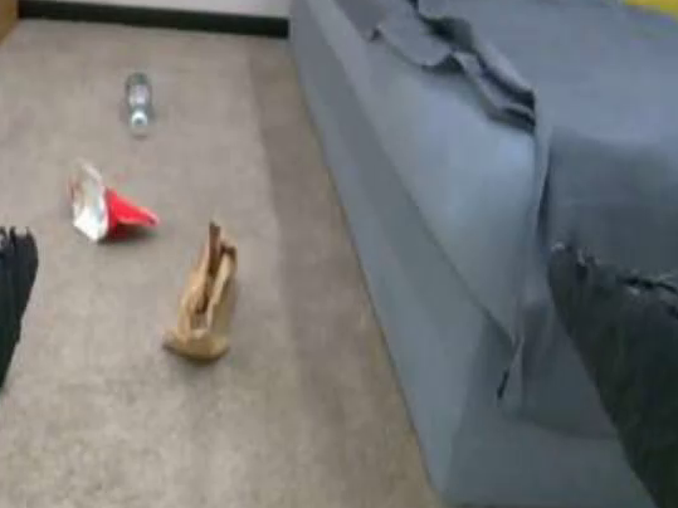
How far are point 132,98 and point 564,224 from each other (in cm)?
99.1

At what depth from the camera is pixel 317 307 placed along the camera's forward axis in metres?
0.88

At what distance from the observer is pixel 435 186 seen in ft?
1.90

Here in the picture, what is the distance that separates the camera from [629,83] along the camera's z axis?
1.978ft

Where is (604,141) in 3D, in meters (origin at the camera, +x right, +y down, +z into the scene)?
(0.191, -0.062, 0.486)

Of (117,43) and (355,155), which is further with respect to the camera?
(117,43)

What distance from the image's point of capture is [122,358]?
0.72m

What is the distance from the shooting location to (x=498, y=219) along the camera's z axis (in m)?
0.50

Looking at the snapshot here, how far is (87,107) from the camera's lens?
1.29m

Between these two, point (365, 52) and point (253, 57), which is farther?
point (253, 57)

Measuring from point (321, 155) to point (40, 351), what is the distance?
694 mm

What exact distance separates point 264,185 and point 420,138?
1.850ft

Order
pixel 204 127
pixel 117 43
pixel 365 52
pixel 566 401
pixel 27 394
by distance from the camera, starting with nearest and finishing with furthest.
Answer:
pixel 566 401, pixel 27 394, pixel 365 52, pixel 204 127, pixel 117 43

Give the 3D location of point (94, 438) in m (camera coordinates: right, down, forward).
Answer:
(-0.261, 0.149, 0.625)

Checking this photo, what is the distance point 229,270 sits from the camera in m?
0.82

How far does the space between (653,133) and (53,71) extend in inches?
52.69

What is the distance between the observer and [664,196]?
49.1 cm

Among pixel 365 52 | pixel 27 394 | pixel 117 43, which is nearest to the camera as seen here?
pixel 27 394

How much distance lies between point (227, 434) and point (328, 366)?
17.0cm

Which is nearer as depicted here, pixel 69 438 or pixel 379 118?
pixel 69 438

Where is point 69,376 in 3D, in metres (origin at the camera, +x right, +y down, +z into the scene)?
(-0.316, 0.108, 0.681)

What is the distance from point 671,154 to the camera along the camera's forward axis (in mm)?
497

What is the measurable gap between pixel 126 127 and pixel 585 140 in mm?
996
